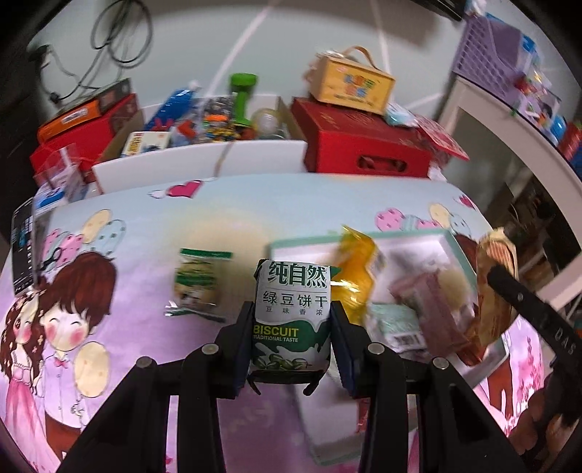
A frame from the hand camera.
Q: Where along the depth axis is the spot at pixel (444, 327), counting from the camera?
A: 177 millimeters
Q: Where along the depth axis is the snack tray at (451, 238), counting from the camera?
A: 292 millimeters
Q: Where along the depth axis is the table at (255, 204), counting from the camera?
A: 306 millimeters
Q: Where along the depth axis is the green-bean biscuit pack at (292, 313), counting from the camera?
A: 109 millimeters
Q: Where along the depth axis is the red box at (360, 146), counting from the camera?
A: 418 millimeters
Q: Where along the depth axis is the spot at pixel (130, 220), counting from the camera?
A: 257 millimeters
